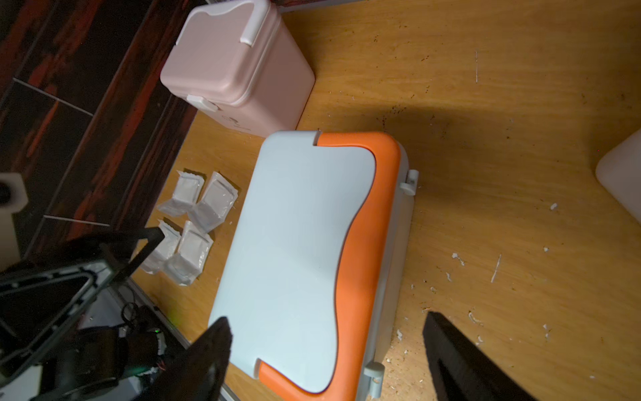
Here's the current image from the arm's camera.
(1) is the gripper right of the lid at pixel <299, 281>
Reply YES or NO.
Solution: YES
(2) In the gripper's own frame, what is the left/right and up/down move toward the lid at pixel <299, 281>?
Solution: 22 mm to the left, 50 mm down
